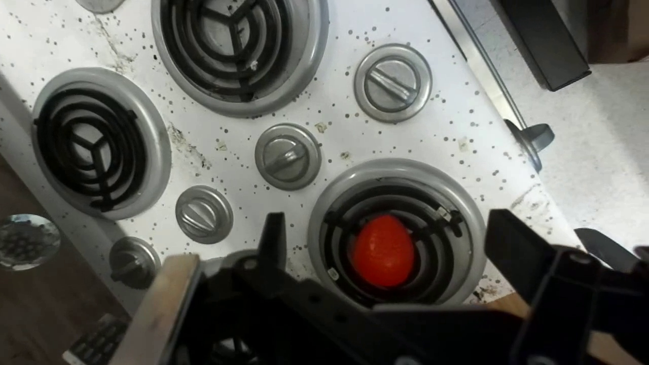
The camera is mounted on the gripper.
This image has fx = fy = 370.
For a 20 millimeters opening, is the toy near (384, 251) narrow enough? Reply YES or NO.

NO

What's the distance from my viewpoint to the toy near (384, 251) (mm)?

261 millimeters

What is the direct line distance between the burner near (395, 167) and the knob near (288, 156) (mm)?

81 millimeters

